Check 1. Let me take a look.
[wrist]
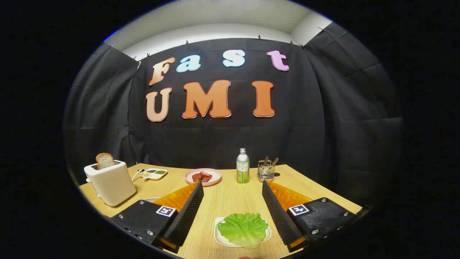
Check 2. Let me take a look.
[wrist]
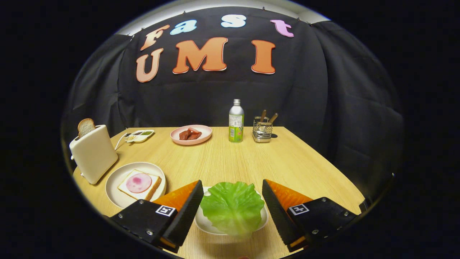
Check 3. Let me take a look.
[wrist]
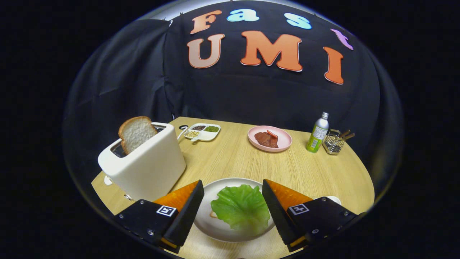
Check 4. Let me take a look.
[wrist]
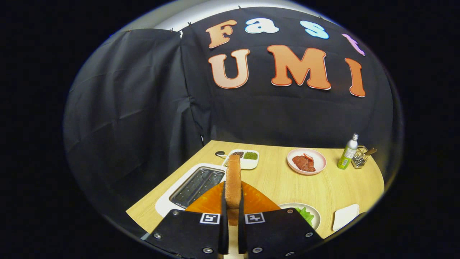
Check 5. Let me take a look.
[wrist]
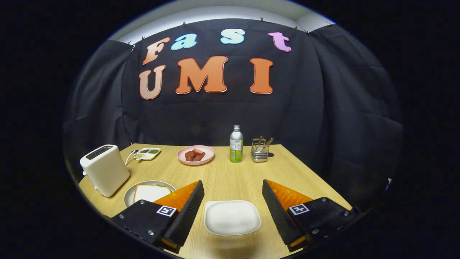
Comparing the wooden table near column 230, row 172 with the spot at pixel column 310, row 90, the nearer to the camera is the wooden table near column 230, row 172.
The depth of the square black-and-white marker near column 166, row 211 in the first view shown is 5.8 cm.
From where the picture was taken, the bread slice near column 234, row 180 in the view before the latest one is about 11.5 cm away.
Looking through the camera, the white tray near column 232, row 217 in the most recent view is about 23.0 cm away.
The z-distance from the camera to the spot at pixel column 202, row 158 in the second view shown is 39.7 cm.
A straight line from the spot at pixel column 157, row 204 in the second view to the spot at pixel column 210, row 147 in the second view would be 41.4 cm long.
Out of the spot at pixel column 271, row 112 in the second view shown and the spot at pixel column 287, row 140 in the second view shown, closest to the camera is the spot at pixel column 287, row 140 in the second view shown.
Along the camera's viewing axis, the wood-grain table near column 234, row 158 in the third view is 42.0 cm out.
